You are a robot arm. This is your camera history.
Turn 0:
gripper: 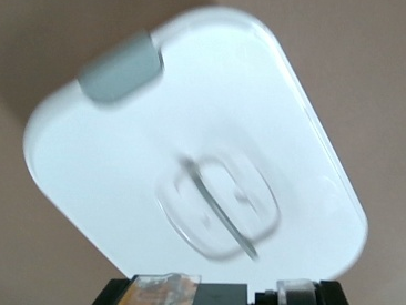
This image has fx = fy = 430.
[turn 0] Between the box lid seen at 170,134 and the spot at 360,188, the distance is 36.1 cm.
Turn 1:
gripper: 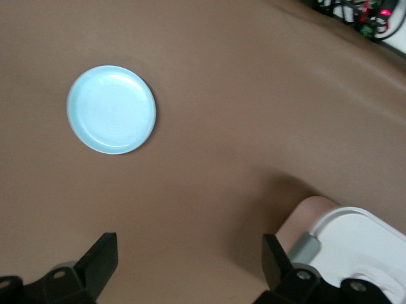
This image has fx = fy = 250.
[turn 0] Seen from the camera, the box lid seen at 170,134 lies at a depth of 37.2 cm.
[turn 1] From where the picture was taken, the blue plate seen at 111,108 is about 52.7 cm away.
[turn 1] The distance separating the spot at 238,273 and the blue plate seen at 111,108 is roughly 49.0 cm.
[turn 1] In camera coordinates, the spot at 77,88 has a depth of 51.6 cm.
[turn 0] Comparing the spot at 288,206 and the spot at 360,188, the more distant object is the spot at 360,188.
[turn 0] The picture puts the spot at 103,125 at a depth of 36.1 cm.
